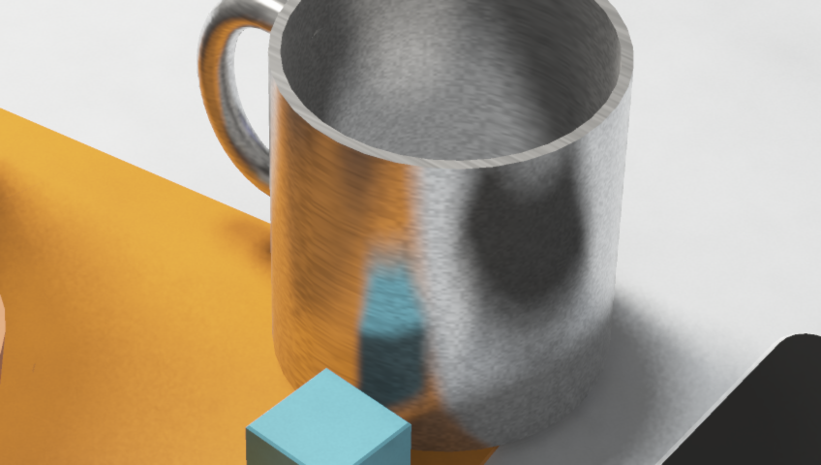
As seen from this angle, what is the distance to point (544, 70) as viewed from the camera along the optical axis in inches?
31.27

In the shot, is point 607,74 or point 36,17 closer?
point 607,74

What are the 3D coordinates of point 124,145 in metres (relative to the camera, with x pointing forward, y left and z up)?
(0.868, 0.081, 0.025)

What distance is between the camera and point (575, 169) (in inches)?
28.70

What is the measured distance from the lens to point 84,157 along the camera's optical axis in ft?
2.823

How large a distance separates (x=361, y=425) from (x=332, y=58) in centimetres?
10.2

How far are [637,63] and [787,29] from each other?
0.161ft

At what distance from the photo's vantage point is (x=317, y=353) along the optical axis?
0.773 m

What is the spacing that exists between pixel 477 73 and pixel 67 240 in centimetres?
12.3

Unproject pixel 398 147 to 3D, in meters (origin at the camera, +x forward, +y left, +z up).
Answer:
(0.821, 0.003, 0.023)

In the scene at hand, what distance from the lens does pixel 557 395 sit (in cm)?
77.9

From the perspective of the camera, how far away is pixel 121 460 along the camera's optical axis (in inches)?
30.43

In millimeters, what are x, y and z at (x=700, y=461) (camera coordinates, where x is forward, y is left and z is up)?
(768, -73, -57)

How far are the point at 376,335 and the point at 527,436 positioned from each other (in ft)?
0.176

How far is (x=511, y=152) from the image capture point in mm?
819

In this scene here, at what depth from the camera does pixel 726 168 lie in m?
0.865

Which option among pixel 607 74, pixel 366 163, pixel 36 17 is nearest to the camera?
pixel 366 163

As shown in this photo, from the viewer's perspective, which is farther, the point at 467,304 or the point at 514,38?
the point at 514,38

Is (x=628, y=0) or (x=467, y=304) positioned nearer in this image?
(x=467, y=304)

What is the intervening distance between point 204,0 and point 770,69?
0.170 meters

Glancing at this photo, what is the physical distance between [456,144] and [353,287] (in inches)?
3.41

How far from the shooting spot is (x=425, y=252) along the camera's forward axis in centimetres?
73.2

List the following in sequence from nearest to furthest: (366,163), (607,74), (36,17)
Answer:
1. (366,163)
2. (607,74)
3. (36,17)
